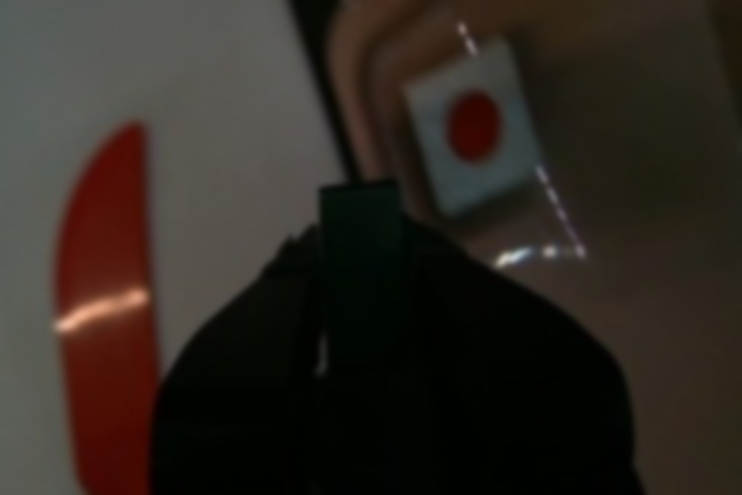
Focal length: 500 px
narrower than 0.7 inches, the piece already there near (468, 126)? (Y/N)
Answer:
N.
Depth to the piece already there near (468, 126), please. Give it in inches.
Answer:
7.1 inches.
